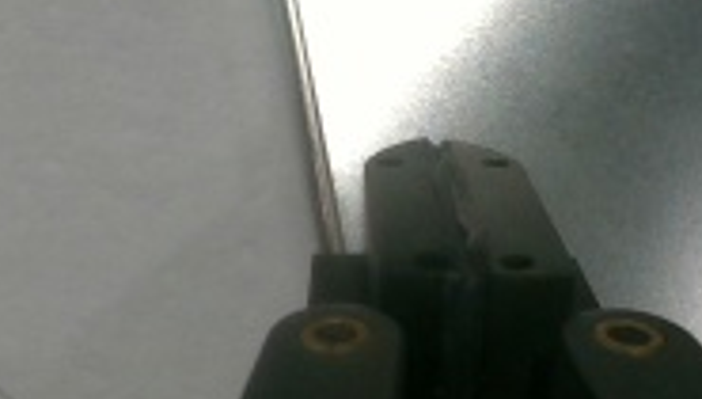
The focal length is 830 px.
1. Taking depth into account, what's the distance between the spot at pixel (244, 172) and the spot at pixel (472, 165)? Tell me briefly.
Straight line: 3.2 centimetres.
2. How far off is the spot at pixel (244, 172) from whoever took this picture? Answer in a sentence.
The depth is 11.4 centimetres.
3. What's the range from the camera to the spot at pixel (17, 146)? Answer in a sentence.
The camera is 11.3 centimetres from the spot at pixel (17, 146).
